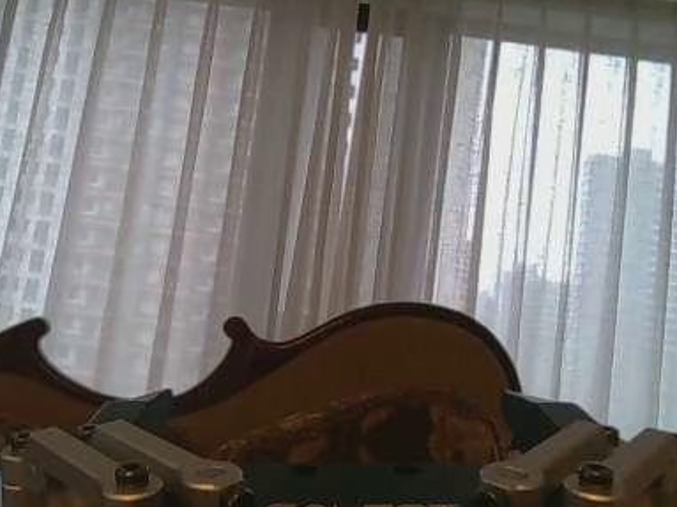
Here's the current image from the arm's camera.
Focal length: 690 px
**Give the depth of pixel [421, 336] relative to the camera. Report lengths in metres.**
1.896 metres

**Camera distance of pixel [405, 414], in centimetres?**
164.4 centimetres

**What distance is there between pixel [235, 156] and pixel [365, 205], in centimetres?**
51.8 centimetres

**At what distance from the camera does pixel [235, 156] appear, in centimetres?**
258.3 centimetres

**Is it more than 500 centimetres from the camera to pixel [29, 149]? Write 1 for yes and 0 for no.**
0

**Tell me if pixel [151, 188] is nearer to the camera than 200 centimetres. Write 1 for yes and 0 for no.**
0

